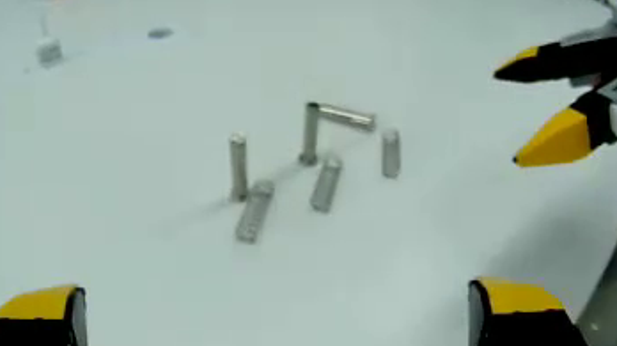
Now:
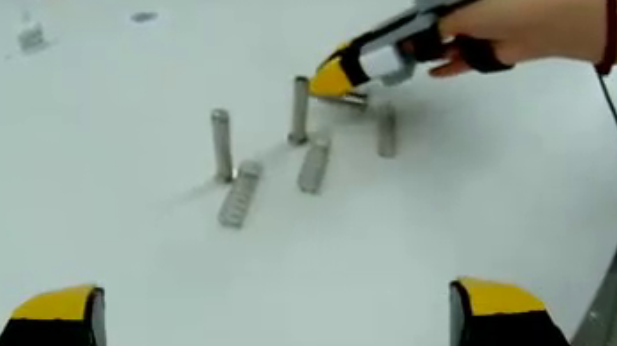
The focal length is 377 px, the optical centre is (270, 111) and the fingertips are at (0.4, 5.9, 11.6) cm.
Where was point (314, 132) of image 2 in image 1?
[324, 152]
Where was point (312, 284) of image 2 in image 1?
[322, 295]
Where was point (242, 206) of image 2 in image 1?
[256, 223]
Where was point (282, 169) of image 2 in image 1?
[294, 188]
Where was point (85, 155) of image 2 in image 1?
[106, 171]
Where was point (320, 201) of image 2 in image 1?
[330, 218]
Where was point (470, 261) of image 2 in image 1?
[472, 273]
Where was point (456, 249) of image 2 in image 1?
[459, 259]
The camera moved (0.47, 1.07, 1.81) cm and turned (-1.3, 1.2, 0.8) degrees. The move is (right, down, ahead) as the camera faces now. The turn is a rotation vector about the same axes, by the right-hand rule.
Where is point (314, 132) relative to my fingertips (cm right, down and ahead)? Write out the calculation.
Match in image 1: (324, 152)
Lens distortion: small
Without the rotation = (324, 152) rotated by (1.3, -1.2, -0.8) degrees = (316, 143)
Parallax in y = 143 − 132 = 11 px
Pixels from centre = 143 − 111 = 32 px
Depth = (focal length × move down − pixels from centre × move ahead) / parallax = (377 × 1.07 − 32 × 1.81) / 11 = (403.39 − 57.92) / 11 = 345.47 / 11 = 31.4 cm
Right of the camera = (x − centre x) × depth / focal length = (314 − 270) × 31.4 / 377 = 3.7 cm
Down from the camera = (y − centre y) × depth / focal length = (132 − 111) × 31.4 / 377 = 1.7 cm
From the fingertips = (right, down, depth) − fingertips = (3.7, 1.7, 31.4) − (0.4, 5.9, 11.6) = (3.3, -4.2, 19.8) cm
Between the fingers? no
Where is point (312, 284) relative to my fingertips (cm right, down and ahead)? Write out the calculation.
Match in image 1: (322, 295)
Lens distortion: too large to triangulate
Estimated depth ≈ 20.4 cm
Right of the camera ≈ 2.5 cm
Down from the camera ≈ 10.1 cm
From the fingertips = (right, down, depth) − fingertips = (2.5, 10.1, 20.4) − (0.4, 5.9, 11.6) = (2.1, 4.2, 8.8) cm
Between the fingers? no
